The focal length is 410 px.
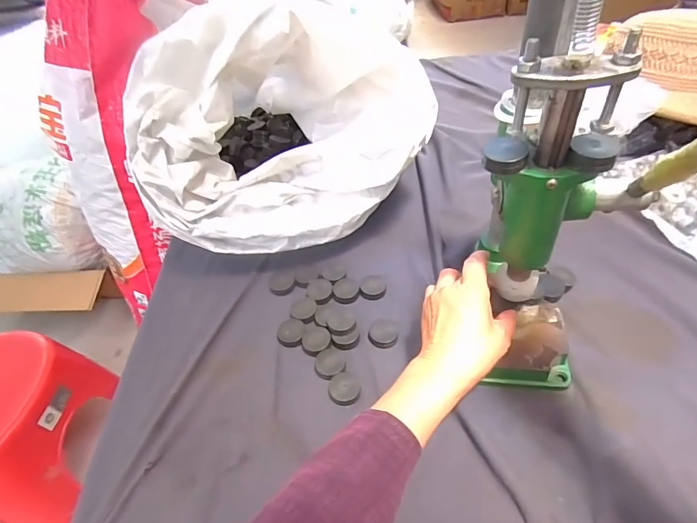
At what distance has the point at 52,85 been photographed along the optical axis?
71.1cm

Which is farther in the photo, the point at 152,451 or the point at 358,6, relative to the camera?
the point at 358,6

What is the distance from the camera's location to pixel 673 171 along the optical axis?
0.886 feet

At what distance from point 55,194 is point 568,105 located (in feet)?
3.941

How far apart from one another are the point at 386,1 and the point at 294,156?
2138 mm

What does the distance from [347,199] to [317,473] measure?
1.079 ft

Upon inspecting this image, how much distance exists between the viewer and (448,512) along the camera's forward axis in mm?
360

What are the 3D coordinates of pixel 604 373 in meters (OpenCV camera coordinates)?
(0.266, 0.116, 0.425)

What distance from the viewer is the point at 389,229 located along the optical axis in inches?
23.13

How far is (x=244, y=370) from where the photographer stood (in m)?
0.463

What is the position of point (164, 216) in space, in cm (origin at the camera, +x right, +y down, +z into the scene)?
(-22.3, -5.4, 49.8)

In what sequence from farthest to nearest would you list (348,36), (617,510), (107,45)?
(107,45) → (348,36) → (617,510)

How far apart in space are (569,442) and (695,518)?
0.323ft

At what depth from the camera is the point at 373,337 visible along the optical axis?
474mm

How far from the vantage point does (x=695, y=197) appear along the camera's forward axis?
0.539m

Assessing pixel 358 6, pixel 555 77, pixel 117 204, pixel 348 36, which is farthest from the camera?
pixel 358 6

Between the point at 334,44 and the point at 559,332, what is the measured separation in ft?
1.310

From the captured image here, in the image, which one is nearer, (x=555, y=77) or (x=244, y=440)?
(x=555, y=77)

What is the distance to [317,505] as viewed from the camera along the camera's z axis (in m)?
0.275

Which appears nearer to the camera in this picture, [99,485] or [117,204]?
[99,485]

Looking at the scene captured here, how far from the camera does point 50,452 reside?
75.7 cm

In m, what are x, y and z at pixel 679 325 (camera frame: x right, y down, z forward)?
(0.370, 0.072, 0.459)

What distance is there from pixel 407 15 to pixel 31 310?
2251 mm
